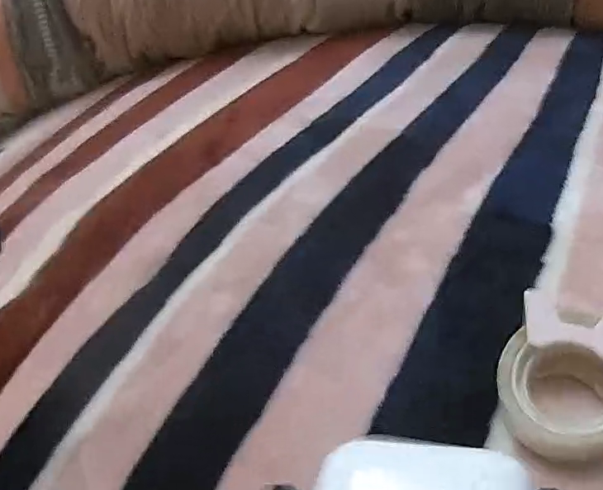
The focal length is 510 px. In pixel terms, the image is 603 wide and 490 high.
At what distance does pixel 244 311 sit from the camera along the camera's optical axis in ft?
0.632

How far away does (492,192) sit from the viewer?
213mm

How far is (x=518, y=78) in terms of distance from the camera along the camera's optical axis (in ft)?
1.071

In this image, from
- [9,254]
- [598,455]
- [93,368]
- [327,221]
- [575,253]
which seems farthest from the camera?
[9,254]

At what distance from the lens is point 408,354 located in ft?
0.501

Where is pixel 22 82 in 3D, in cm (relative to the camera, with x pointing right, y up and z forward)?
(-42.5, 26.6, 66.1)

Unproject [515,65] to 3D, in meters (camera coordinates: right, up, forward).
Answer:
(0.153, 0.145, 0.350)

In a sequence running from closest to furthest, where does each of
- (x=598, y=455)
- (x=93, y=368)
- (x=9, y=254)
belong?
1. (x=598, y=455)
2. (x=93, y=368)
3. (x=9, y=254)

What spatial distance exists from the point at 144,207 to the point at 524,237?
21.5 centimetres

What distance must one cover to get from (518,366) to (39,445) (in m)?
0.174

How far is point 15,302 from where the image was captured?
0.877ft

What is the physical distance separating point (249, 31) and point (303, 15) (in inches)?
2.89

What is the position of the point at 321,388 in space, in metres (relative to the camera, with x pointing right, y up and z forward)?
(0.006, -0.044, 0.152)

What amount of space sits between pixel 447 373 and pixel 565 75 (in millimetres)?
279

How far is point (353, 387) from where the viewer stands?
148mm

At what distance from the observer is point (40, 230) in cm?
33.4

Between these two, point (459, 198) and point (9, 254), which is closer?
point (459, 198)

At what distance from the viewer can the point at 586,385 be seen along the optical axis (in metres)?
0.123

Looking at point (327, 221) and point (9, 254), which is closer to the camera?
point (327, 221)

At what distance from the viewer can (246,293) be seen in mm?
200

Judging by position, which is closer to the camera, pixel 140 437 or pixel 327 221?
pixel 140 437

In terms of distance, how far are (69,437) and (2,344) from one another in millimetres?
103

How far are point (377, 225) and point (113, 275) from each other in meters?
0.134
